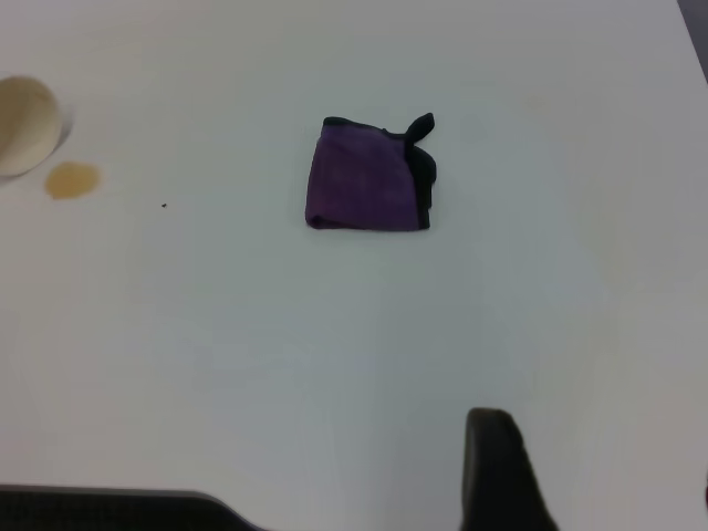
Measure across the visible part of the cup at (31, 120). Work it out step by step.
True span ≈ 8.5 cm
Endpoints: (31, 77), (31, 168)
Span in pixels = 168 − 77 = 91 px
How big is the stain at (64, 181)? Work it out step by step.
True span ≈ 4.7 cm
Endpoints: (45, 181), (97, 181)
Span in pixels = 97 − 45 = 52 px
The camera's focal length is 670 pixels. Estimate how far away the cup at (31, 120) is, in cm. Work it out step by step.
Depth = focal length × true span ÷ span in pixels = 670 × 8.5 ÷ 91 = 62.6 cm
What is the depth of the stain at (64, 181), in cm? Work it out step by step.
Depth = focal length × true span ÷ span in pixels = 670 × 4.7 ÷ 52 = 60.6 cm
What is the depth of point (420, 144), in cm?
64.9
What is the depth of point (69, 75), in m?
0.694
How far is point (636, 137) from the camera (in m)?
0.657
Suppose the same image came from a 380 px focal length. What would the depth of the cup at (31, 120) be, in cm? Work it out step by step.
Depth = focal length × true span ÷ span in pixels = 380 × 8.5 ÷ 91 = 35.5 cm
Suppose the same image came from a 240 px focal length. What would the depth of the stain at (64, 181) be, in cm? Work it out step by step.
Depth = focal length × true span ÷ span in pixels = 240 × 4.7 ÷ 52 = 21.7 cm
